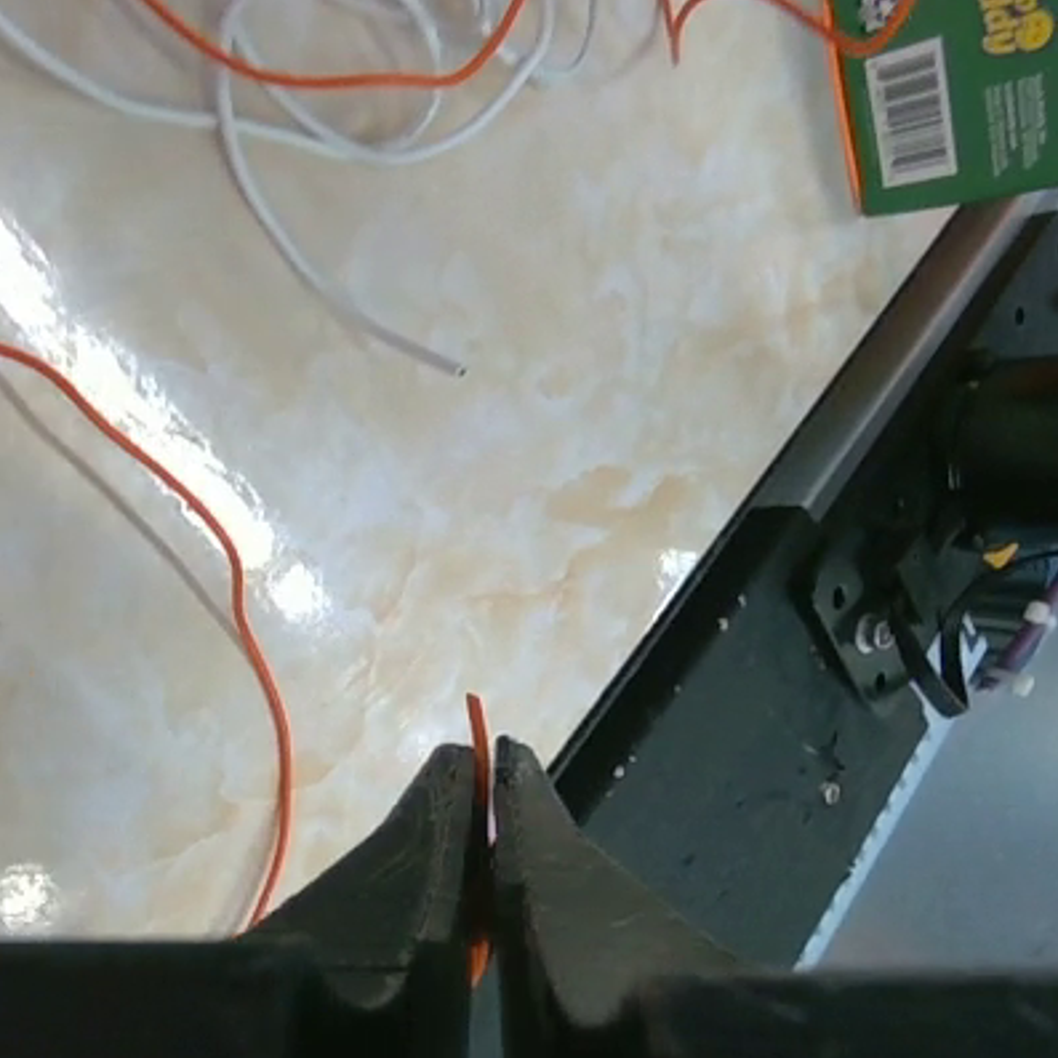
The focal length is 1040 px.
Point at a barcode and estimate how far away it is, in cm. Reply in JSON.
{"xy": [907, 75], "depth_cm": 28.7}
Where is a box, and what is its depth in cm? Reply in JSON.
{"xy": [1003, 94], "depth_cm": 27.2}
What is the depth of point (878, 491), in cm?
33.1
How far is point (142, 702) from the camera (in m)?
0.197
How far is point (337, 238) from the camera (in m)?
0.209
